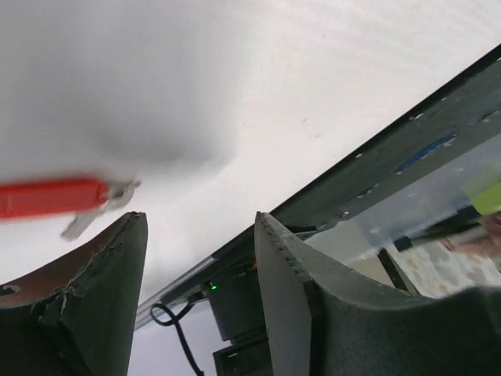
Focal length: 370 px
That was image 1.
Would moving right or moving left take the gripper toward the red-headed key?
left
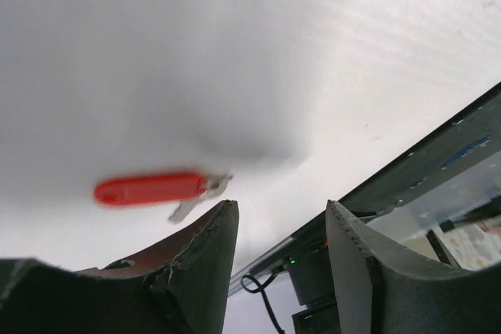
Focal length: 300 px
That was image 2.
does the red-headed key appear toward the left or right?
left
